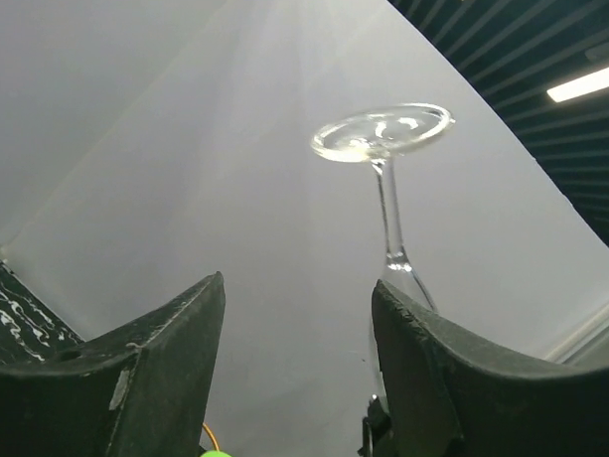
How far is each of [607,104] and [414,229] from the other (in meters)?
1.703

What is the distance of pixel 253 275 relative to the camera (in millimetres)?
855

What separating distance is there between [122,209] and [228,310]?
12.90 inches

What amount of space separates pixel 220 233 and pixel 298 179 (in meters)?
0.209

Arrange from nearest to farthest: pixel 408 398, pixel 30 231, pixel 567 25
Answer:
pixel 408 398
pixel 30 231
pixel 567 25

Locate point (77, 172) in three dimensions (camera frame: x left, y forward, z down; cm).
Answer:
(50.7, 86.0, -12.6)

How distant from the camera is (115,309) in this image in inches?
34.67

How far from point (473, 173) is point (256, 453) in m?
0.798

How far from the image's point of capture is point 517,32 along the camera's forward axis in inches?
70.04

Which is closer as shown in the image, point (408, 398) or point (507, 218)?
point (408, 398)

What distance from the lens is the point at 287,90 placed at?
2.598ft

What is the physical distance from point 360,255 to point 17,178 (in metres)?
0.701

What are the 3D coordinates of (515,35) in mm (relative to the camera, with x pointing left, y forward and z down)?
(-973, 1801, -892)

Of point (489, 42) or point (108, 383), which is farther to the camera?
point (489, 42)

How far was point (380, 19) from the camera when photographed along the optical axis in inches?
30.15

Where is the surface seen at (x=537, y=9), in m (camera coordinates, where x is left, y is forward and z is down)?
(-0.954, 1.596, -0.895)

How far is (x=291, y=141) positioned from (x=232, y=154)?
127 mm

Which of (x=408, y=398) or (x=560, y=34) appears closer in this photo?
(x=408, y=398)

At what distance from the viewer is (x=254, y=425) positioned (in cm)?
89.8

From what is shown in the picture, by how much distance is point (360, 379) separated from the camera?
0.866 m

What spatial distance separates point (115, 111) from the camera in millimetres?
833

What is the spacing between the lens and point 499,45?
6.371 ft

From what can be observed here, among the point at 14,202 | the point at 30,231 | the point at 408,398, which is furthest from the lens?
the point at 30,231
